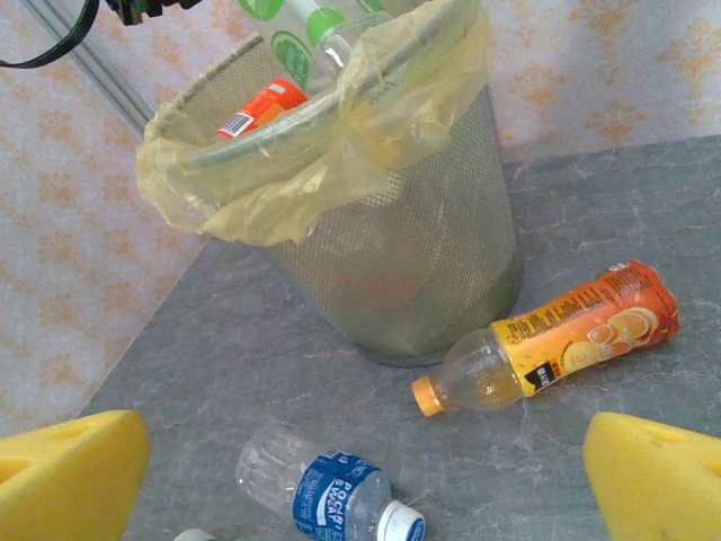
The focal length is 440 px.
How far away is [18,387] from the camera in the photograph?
25.10 inches

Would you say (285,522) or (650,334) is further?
(285,522)

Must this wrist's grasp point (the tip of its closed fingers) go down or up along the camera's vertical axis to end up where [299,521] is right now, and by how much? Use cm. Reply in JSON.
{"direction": "down", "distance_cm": 15.3}

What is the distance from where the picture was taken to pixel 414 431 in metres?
0.39

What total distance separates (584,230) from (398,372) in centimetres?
23.9

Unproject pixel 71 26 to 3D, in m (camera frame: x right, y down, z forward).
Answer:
(-0.452, -0.370, 0.672)

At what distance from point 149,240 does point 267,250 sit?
1.908ft

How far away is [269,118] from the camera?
370mm

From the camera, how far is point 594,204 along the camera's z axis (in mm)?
466

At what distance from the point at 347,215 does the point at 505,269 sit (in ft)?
0.62

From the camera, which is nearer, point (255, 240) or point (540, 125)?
point (255, 240)

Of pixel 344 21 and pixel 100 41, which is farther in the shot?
pixel 100 41

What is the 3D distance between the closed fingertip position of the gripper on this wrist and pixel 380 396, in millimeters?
344

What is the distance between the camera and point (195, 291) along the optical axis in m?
0.71

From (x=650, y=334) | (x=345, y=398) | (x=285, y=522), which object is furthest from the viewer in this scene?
(x=345, y=398)

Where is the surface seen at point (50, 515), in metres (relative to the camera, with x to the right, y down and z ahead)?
(-0.048, 0.038, 0.066)

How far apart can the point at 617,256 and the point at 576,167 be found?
0.15 meters

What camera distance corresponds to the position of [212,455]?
0.47m

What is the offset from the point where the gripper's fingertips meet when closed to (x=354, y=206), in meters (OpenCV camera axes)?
(-0.007, -0.071, 0.172)

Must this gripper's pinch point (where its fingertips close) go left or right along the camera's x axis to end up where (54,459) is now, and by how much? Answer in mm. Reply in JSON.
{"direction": "left", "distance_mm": 49}

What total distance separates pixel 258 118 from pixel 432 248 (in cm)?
18.4

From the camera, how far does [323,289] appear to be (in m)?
0.35

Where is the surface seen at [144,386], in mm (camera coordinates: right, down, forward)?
(-304, 164, 603)

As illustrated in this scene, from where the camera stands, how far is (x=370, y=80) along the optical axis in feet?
0.72

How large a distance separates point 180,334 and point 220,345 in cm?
9.8

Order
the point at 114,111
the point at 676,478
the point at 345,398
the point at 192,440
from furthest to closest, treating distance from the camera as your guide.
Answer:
the point at 114,111 → the point at 192,440 → the point at 345,398 → the point at 676,478

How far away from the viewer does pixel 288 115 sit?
0.23 meters
